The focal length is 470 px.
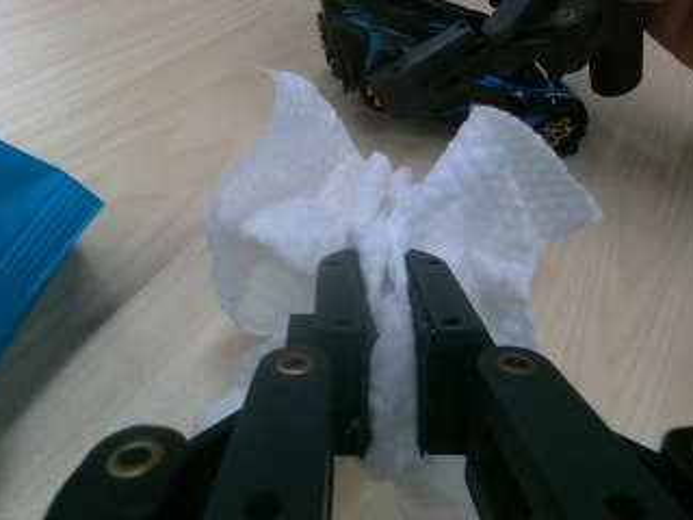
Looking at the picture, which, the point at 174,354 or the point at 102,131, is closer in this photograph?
the point at 174,354

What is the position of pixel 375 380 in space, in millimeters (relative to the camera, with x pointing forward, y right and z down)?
(81, 5, 21)

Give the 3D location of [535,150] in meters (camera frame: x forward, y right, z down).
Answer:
(0.114, 0.046, -0.026)

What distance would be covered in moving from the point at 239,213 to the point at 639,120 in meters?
0.270

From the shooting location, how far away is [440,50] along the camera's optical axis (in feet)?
0.550

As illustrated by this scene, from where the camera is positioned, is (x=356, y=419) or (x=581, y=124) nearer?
(x=356, y=419)

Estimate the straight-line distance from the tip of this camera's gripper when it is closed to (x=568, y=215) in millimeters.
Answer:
53

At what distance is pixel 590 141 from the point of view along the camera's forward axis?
0.255m

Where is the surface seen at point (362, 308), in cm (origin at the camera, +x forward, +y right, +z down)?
(8.2, 0.3, 0.9)

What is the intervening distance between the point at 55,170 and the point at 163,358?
60 mm

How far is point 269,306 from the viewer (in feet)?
0.379

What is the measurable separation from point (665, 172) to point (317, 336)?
0.259 meters

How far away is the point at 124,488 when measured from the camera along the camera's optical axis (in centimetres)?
5.1

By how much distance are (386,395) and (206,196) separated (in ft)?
0.398

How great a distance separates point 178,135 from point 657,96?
0.959ft

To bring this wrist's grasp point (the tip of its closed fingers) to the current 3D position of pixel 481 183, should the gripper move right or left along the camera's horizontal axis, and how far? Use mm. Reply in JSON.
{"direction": "right", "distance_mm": 27}

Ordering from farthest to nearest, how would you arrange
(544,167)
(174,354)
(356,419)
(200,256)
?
(200,256)
(174,354)
(544,167)
(356,419)

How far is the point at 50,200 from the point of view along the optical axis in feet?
0.371

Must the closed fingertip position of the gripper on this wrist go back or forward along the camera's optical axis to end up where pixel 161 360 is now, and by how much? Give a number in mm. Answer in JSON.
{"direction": "forward", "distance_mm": 24}

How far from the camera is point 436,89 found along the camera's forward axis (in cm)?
17.6

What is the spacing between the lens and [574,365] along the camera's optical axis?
174 mm

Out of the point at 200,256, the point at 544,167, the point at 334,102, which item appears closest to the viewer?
the point at 544,167

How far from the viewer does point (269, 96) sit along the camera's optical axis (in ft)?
0.701

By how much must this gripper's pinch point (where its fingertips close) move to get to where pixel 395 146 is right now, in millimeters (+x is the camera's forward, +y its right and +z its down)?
(102, 16, -59)

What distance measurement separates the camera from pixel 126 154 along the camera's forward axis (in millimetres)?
176

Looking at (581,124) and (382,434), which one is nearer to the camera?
(382,434)

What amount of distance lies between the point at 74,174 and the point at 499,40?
0.511ft
